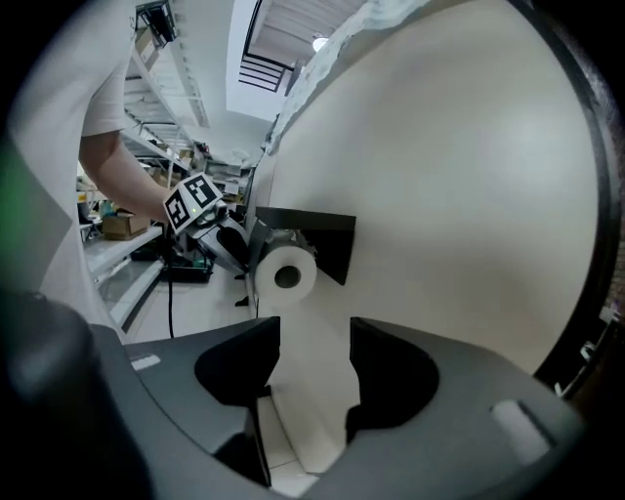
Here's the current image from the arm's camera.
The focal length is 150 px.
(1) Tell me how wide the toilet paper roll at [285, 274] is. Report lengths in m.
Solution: I'd put it at 0.08 m.
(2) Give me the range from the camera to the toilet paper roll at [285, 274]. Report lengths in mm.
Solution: I'd say 204 mm.
